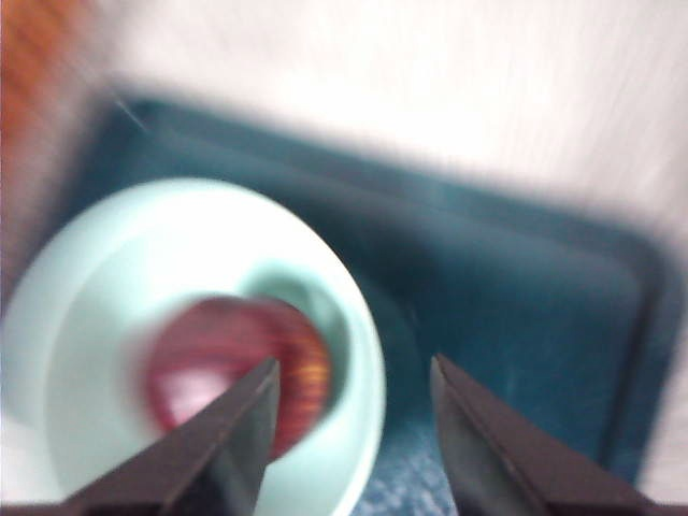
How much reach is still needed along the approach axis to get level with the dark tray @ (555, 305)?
About 5.6 cm
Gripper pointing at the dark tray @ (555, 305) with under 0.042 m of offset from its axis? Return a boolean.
False
